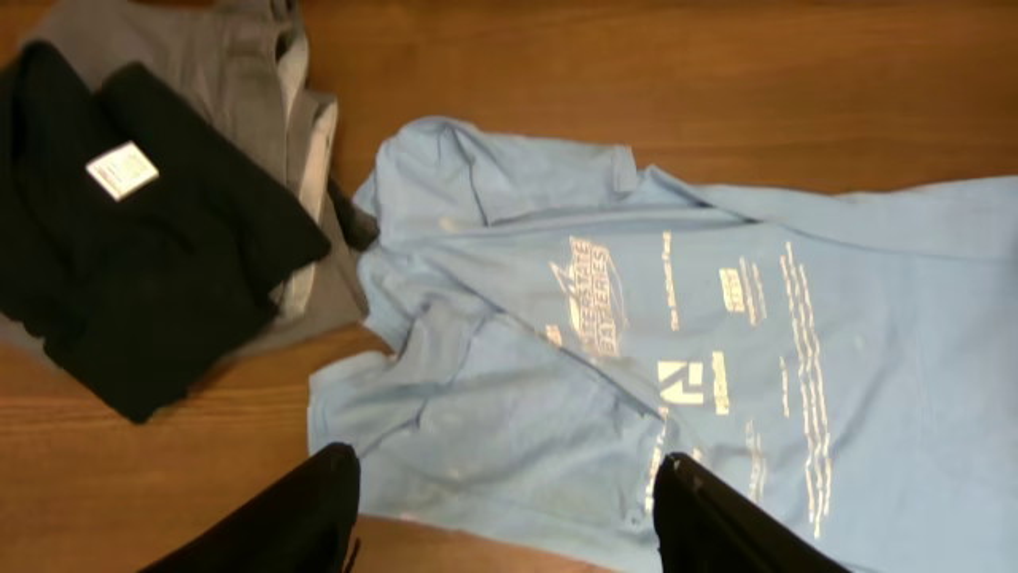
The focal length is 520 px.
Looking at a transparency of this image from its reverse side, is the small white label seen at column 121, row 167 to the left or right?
right
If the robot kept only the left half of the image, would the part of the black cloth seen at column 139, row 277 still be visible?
yes
